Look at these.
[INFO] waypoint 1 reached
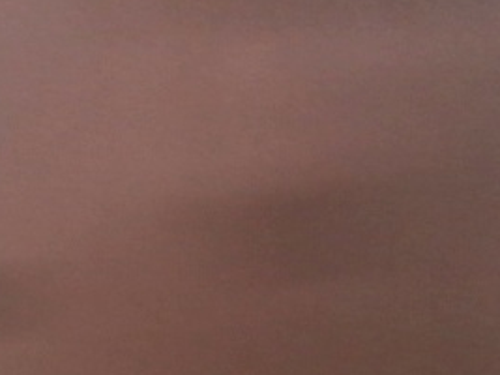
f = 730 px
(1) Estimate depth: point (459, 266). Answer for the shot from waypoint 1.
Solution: approx. 11.8 inches
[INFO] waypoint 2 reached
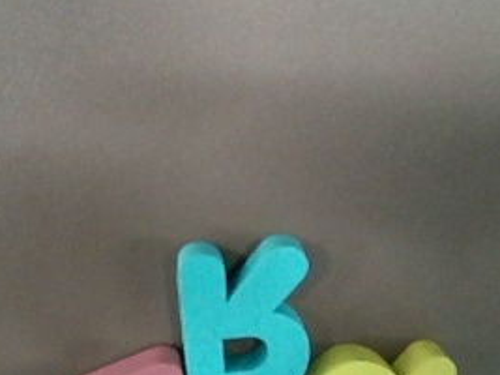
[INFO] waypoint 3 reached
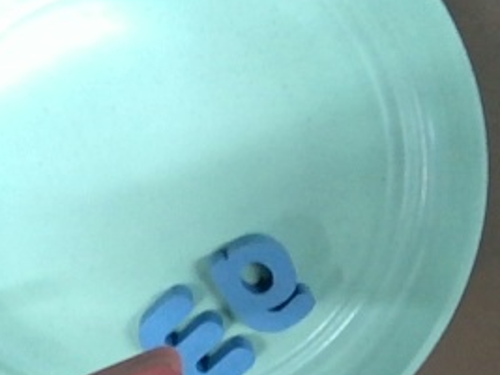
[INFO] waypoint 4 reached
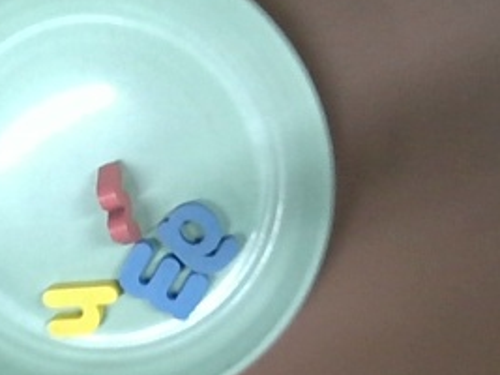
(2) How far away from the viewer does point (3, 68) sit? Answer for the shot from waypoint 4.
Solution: approx. 11.8 inches
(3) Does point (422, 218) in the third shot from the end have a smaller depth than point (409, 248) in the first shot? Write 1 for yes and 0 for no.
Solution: 1
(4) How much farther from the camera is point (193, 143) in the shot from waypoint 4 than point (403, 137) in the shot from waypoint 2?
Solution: 6.5 inches
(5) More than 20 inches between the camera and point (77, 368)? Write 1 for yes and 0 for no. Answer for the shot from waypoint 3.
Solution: 0
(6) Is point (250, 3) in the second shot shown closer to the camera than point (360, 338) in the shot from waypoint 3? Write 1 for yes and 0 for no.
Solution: 1
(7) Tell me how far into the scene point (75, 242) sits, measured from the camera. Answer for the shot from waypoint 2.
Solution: approx. 5.6 inches
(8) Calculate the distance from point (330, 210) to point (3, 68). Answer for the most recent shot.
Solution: approx. 5.9 inches
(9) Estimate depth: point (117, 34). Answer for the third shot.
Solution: approx. 8.2 inches
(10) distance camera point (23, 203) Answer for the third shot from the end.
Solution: approx. 5.4 inches
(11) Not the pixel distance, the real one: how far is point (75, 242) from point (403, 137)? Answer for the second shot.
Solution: approx. 2.6 inches
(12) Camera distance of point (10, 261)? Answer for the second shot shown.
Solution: approx. 5.6 inches
